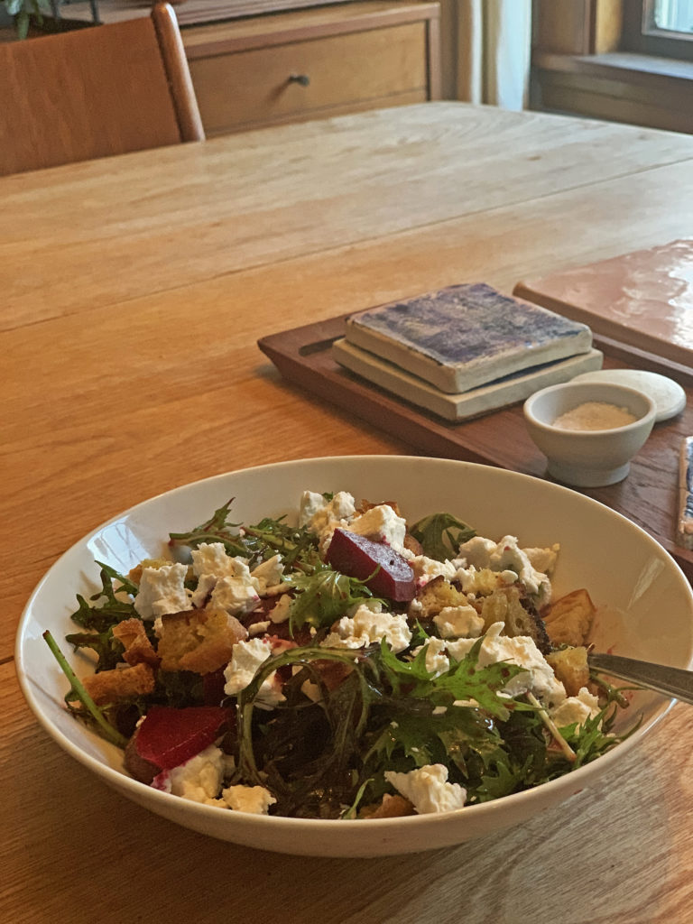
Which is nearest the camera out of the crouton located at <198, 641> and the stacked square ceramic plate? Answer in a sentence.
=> The crouton is closer.
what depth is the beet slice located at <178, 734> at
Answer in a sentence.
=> I'd estimate 51.3 cm.
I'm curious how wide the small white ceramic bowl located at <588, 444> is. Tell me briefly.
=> Probably around 5.5 cm.
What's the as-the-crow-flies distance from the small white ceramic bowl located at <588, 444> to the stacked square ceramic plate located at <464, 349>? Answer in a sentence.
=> My estimate is 12.3 cm.
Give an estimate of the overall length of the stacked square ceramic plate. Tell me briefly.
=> Maybe 14.0 cm.
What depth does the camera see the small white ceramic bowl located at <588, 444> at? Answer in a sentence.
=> It's roughly 68.5 cm from the lens.
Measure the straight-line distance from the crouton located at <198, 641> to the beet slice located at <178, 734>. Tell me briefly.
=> Around 3.9 cm, point to point.
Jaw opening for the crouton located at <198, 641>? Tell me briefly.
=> Around 3.2 cm, I'd say.
